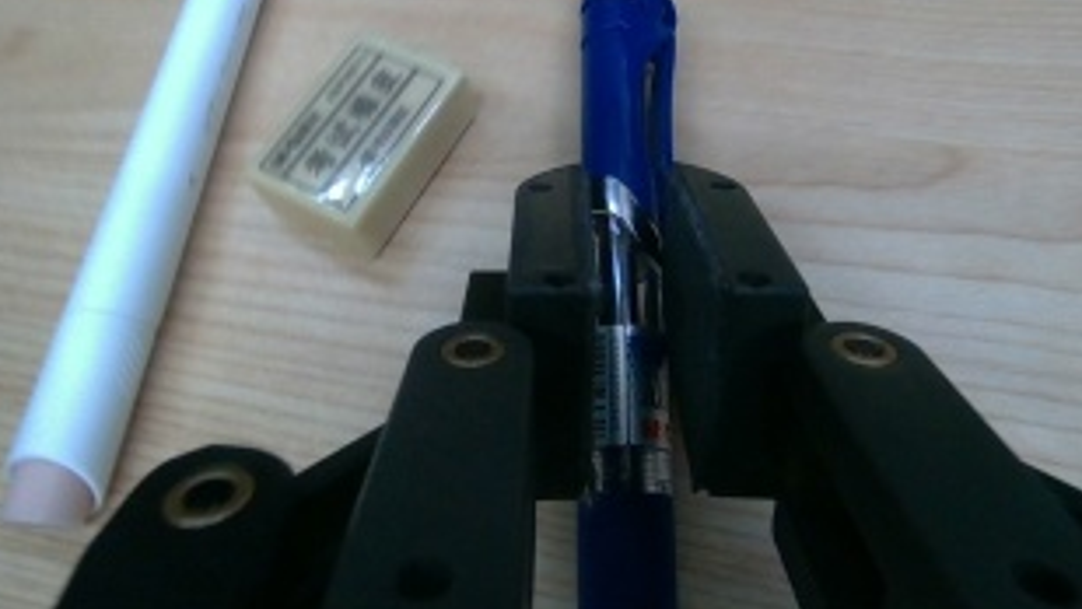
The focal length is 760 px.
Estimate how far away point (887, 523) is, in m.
0.053
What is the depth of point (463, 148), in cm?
13.2
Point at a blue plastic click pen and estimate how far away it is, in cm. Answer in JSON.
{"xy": [625, 110], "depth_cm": 10.8}
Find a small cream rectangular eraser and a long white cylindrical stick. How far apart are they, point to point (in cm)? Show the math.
Small cream rectangular eraser: at (365, 145), depth ~ 11.9 cm
Long white cylindrical stick: at (169, 155), depth ~ 12.3 cm
Offset across the image ~ 3.3 cm
Depth offset = 12.3 - 11.9 = 0.4 cm
Straight-line distance = sqrt(offset across the image**2 + depth offset**2) = sqrt(3.3**2 + 0.4**2) = 3.3 cm
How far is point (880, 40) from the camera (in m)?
0.138
